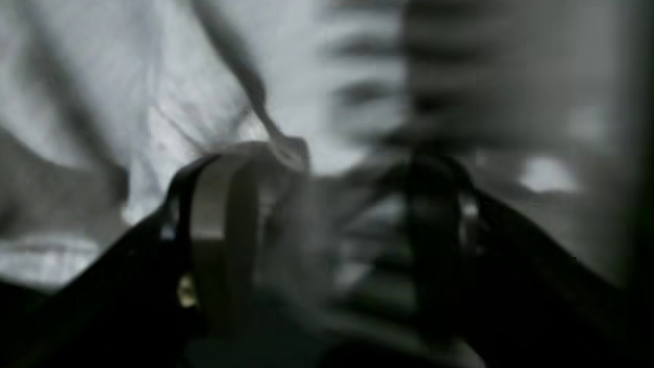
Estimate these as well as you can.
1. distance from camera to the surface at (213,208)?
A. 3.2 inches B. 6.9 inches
A. 3.2 inches
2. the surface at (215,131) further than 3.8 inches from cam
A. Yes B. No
A. Yes
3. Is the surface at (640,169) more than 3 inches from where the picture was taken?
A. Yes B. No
A. Yes
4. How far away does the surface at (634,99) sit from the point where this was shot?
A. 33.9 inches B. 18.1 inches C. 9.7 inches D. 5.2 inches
D. 5.2 inches
